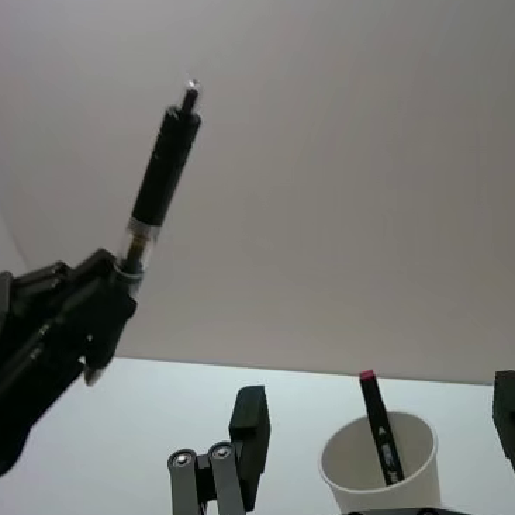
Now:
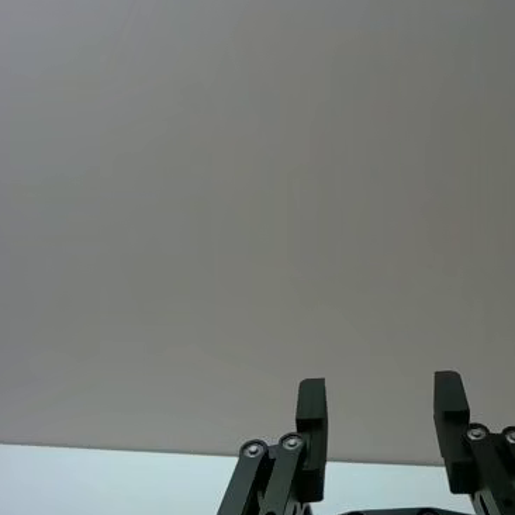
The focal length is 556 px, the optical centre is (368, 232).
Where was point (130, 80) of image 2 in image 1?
[216, 67]
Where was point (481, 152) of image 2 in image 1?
[469, 129]
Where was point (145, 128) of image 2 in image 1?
[227, 103]
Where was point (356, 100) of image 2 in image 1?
[380, 88]
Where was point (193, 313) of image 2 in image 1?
[262, 238]
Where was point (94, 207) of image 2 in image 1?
[189, 159]
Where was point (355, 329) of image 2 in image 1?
[379, 253]
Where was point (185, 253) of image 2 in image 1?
[256, 195]
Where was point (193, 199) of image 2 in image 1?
[262, 155]
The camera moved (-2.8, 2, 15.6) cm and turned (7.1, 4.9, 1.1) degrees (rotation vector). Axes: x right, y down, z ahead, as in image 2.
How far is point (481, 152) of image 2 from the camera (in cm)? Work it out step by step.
Match in image 1: (469, 129)
Lens distortion: small
Without the rotation = (469, 129) rotated by (-7.1, -4.9, -1.1) degrees = (418, 198)
Disparity in x = 418 - 481 = -63 px
Pixels from centre = 418 - 368 = 50 px
Depth = (focal length * move right - pixels from centre * move ahead) / disparity = (556 * (-2.8) - 50 * 15.6) / (-63) = (-1556.8 - 780) / (-63) = -2336.8 / (-63) = 37.1 cm
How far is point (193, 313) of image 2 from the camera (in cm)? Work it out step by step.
Match in image 1: (262, 238)
Lens distortion: small
Without the rotation = (262, 238) rotated by (-7.1, -4.9, -1.1) degrees = (211, 311)
Disparity in x = 211 - 193 = 18 px
Pixels from centre = 211 - 368 = -157 px
Depth = (focal length * move right - pixels from centre * move ahead) / disparity = (556 * (-2.8) - (-157) * 15.6) / 18 = (-1556.8 - (-2449.2)) / 18 = 892.4 / 18 = 49.6 cm
